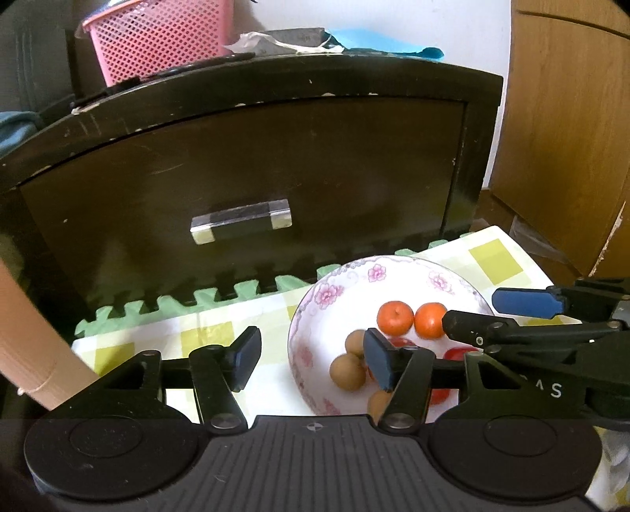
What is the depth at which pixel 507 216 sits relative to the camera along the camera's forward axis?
2.469 ft

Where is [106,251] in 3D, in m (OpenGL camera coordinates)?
(-0.213, 0.015, -0.248)

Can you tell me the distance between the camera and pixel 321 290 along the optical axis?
0.268 metres

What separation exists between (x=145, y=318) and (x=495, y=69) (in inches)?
37.37

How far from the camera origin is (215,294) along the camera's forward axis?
307 millimetres

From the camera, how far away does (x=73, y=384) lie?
0.155 metres

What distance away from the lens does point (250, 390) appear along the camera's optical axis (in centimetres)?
23.3

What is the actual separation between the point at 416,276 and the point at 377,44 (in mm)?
315

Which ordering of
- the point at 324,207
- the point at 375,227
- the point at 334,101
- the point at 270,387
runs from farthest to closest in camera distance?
the point at 375,227 > the point at 324,207 > the point at 270,387 > the point at 334,101

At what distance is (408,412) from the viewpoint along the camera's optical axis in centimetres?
6.4

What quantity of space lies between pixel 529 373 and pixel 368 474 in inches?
3.55

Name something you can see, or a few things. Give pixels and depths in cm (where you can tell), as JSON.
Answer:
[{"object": "wooden wardrobe", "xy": [571, 138]}, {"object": "pink basket", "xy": [158, 39], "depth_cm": 29.0}, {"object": "white bowl", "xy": [335, 284], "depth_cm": 27.5}, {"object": "dark cabinet", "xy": [276, 158], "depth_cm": 23.5}, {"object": "drawer handle", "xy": [241, 223], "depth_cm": 25.0}]

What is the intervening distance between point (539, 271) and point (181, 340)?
0.421 meters

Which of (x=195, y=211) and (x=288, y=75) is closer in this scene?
(x=288, y=75)

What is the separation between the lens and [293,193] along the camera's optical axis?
0.262 m

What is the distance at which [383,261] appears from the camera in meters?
0.284

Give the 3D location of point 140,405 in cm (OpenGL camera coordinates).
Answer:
(-4.4, -3.5, -6.0)

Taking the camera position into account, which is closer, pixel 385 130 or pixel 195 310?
pixel 385 130
